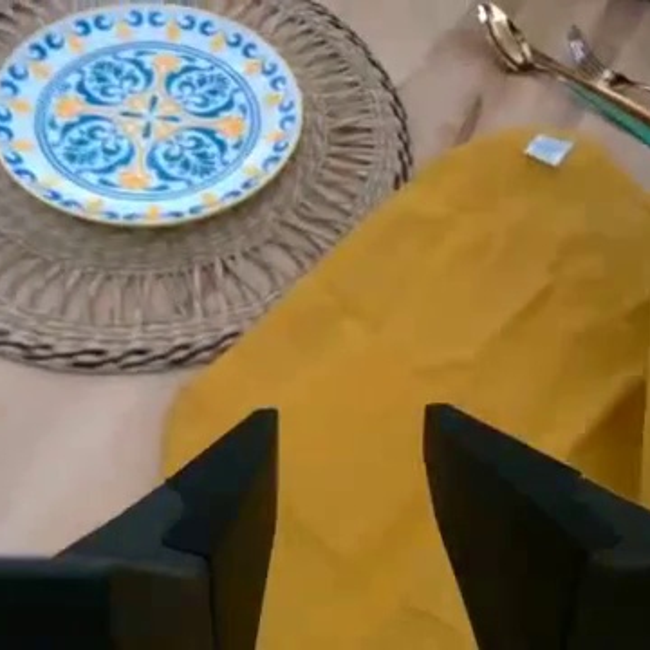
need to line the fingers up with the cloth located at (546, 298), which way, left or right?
Right.

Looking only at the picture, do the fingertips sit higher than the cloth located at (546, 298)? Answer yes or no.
No.

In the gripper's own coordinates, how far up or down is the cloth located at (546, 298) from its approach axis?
Down by 0.054 metres.

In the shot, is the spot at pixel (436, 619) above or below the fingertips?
Below.

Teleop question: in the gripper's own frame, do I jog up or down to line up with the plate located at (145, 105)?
Up.

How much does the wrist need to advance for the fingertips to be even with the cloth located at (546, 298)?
0.266 metres.

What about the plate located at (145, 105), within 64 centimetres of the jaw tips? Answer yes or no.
Yes.

